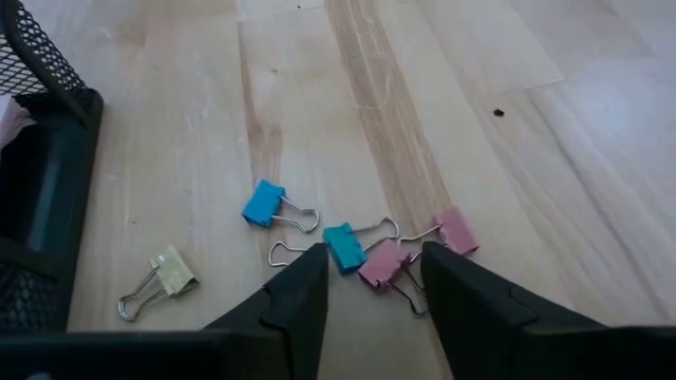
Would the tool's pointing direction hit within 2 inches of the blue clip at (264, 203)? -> yes
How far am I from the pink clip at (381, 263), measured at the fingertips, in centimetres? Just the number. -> 1.2
